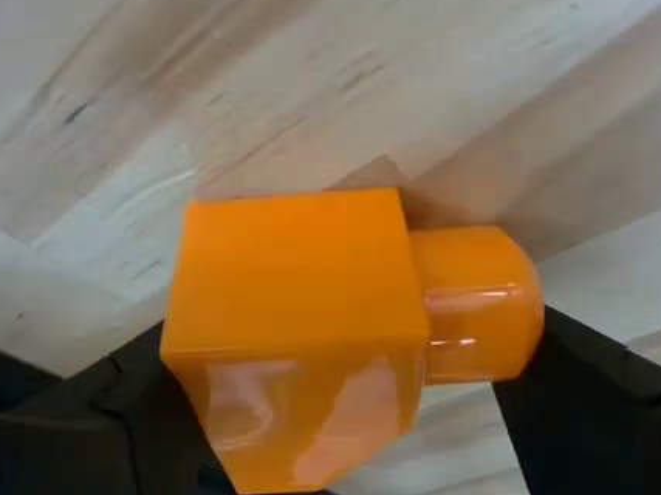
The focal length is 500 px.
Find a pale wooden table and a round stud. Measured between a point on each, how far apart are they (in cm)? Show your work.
Pale wooden table: pixel (34, 65), depth ≈ 7.3 cm
Round stud: pixel (474, 303), depth ≈ 7.6 cm
Offset across the image ≈ 7.4 cm
Depth offset = 7.6 - 7.3 = 0.3 cm
Total distance = √(offset across the image² + depth offset²) = √(7.4² + 0.3²) = 7.4 cm
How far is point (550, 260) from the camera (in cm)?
10.2
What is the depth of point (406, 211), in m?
0.092
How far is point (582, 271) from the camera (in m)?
0.104
